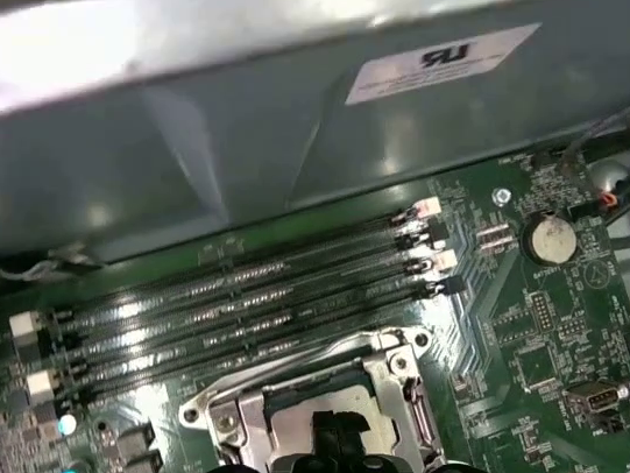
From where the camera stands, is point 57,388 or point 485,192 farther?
point 485,192

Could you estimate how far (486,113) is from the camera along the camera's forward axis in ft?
0.399

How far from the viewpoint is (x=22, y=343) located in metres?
0.149

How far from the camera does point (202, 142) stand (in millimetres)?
84

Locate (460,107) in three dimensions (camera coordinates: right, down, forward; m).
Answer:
(0.034, -0.030, 0.109)

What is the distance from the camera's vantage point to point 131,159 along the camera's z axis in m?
0.083

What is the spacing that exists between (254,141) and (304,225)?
9.4 centimetres

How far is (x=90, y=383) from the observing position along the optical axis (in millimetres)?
163

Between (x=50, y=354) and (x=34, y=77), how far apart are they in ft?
0.487

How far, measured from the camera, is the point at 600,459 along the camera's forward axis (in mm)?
191

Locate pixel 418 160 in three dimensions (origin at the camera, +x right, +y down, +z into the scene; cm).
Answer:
(3.6, -2.6, 16.1)

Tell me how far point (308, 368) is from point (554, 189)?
0.130m

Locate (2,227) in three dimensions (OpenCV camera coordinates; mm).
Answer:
(-72, -2, 104)

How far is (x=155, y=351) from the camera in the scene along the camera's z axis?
16.9 cm

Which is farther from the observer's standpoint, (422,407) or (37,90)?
(422,407)

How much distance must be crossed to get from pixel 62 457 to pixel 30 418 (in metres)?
0.018

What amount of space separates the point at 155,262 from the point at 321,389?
7.9cm

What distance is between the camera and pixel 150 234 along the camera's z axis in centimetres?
16.4

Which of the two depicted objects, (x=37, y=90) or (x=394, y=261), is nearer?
(x=37, y=90)

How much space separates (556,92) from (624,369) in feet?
0.461

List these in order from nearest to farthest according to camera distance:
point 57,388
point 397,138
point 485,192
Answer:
point 397,138 < point 57,388 < point 485,192

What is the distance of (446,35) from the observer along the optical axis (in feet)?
0.221

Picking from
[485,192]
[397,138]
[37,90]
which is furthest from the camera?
[485,192]
